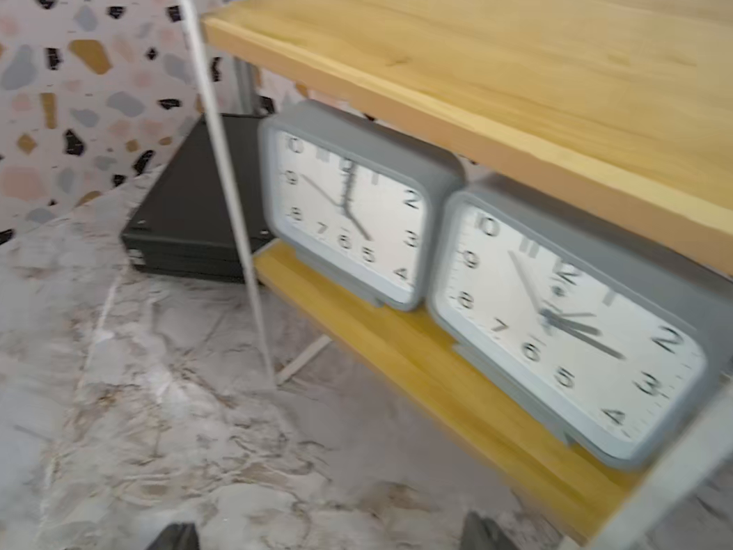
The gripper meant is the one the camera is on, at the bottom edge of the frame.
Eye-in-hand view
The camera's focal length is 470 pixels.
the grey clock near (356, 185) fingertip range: 0.24 meters
